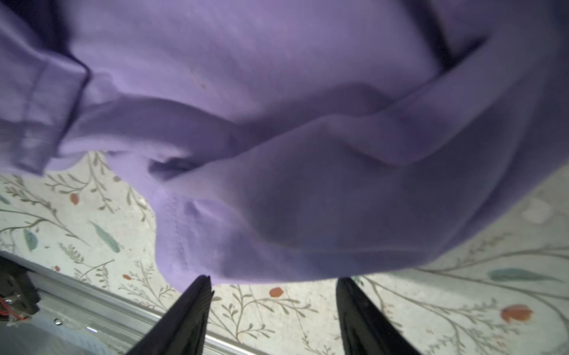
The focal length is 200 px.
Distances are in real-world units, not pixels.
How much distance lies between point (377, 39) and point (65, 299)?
0.340 meters

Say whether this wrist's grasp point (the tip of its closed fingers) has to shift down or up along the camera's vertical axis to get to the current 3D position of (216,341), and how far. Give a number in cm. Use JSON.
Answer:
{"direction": "down", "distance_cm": 8.5}

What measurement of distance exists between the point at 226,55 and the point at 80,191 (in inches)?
5.61

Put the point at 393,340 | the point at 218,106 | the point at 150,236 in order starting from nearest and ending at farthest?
1. the point at 393,340
2. the point at 218,106
3. the point at 150,236

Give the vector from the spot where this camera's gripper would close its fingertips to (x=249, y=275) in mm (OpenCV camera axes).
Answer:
(-13, 1, 13)

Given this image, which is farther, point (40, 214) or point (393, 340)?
point (40, 214)

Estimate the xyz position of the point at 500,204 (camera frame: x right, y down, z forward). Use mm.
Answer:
(84, 11, 75)

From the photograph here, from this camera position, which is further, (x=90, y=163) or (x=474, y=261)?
(x=90, y=163)

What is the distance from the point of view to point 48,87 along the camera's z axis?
0.273 feet

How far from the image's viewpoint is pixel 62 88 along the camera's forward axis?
0.085 metres

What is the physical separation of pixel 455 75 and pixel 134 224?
0.593 ft

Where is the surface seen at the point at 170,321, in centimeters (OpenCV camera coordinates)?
(-3.5, 4.7, 6.7)

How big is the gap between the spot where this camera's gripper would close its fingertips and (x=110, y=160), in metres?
0.096

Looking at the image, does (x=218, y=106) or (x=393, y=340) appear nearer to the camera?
(x=393, y=340)

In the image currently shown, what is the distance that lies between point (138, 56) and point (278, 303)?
14.6cm

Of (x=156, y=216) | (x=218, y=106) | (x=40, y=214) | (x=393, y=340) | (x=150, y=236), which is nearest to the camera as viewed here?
(x=393, y=340)

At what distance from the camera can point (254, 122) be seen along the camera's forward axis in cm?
8.3

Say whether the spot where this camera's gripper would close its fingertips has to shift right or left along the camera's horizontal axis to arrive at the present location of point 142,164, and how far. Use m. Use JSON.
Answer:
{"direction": "left", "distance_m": 0.059}

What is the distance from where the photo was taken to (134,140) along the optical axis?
8.0cm

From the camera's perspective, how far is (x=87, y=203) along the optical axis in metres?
0.140

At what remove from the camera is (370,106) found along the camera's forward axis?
73mm

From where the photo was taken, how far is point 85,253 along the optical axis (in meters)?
0.168

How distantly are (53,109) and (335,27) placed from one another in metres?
0.115

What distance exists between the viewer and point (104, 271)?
0.171 metres

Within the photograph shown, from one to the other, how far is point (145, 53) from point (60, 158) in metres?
0.058

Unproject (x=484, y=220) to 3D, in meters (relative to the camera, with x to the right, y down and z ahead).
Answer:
(0.082, 0.017, 0.078)

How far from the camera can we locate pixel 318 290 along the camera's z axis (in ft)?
0.389
